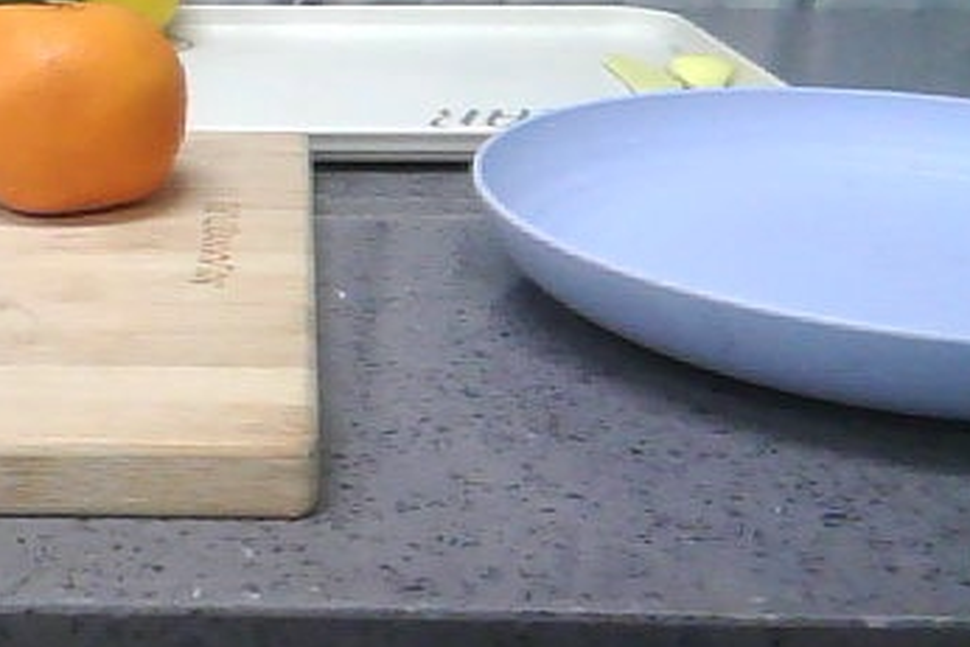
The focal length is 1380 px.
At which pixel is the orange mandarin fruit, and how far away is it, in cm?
(32, 105), 36.7 cm
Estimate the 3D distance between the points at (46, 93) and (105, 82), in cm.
1.6
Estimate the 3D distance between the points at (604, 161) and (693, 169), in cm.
3.4
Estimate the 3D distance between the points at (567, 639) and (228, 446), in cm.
7.4
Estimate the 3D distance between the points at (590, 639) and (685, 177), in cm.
25.6
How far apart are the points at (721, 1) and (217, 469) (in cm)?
68.5
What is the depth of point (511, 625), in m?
0.245
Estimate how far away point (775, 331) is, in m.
0.288
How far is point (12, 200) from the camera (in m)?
0.380
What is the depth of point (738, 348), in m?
0.295
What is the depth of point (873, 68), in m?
0.835
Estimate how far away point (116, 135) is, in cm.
37.4
